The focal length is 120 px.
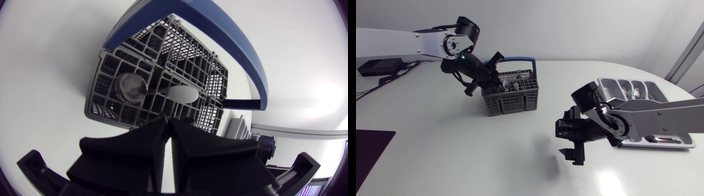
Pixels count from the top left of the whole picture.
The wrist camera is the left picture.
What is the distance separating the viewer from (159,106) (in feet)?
0.457

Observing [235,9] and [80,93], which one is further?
[235,9]

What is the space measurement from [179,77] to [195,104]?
0.049 m

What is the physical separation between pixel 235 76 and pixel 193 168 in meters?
0.600

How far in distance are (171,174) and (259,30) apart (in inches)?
24.77

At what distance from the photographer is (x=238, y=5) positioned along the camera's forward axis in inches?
13.19

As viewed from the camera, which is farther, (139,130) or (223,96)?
(223,96)

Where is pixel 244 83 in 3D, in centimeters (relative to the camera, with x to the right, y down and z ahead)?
(43.2, -3.0, 61.8)

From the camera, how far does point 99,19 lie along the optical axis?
0.623 feet

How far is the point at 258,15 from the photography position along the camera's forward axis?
12.71 inches

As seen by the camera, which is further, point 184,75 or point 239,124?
point 239,124

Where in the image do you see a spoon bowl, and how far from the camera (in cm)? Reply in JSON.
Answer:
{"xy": [182, 93], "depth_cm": 13.0}

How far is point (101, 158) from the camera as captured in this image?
38 millimetres

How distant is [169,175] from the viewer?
0.965ft

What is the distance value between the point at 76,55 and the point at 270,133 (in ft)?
3.639

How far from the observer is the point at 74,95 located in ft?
0.559

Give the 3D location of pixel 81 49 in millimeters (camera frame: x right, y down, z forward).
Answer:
(-159, -71, 175)

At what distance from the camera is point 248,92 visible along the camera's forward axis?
0.682 m
